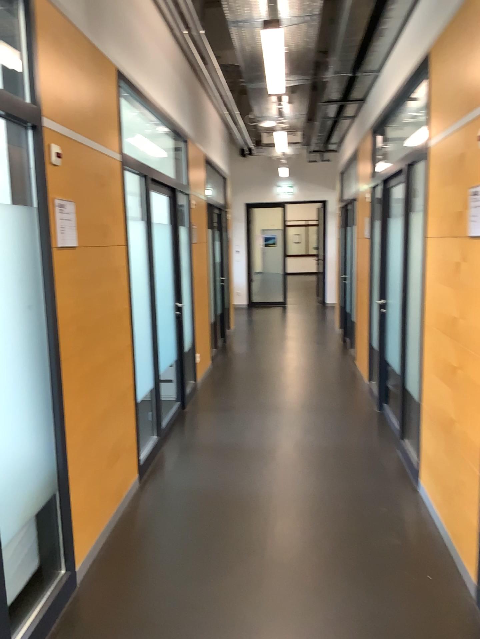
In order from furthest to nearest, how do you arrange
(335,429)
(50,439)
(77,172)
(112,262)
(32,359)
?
(335,429) > (112,262) > (77,172) > (50,439) > (32,359)

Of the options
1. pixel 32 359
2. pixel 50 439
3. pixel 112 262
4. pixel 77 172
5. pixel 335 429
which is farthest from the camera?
pixel 335 429

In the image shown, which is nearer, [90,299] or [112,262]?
[90,299]

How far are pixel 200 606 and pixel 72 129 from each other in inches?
87.8

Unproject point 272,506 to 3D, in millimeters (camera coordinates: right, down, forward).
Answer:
(198, 1149, 3141)

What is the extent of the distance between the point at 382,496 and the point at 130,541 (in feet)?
4.94

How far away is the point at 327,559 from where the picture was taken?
8.58 ft

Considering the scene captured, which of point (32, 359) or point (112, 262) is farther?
point (112, 262)

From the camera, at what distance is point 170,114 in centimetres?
447

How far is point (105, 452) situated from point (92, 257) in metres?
1.06

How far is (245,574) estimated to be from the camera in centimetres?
252

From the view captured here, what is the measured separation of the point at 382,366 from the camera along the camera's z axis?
4.93 m

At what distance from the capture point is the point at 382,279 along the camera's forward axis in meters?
4.83

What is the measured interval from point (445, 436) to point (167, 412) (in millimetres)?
2344

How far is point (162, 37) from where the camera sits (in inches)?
163

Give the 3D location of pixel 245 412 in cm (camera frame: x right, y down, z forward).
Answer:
(6, 91, 488)

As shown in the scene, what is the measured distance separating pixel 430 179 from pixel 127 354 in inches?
80.6

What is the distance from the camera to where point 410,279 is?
3.67 meters

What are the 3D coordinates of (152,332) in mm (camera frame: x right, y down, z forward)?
(-649, 147, 3990)

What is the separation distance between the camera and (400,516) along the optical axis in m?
2.98

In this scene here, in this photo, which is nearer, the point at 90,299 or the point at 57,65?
the point at 57,65

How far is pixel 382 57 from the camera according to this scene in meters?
4.20

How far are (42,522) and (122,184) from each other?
1924 millimetres
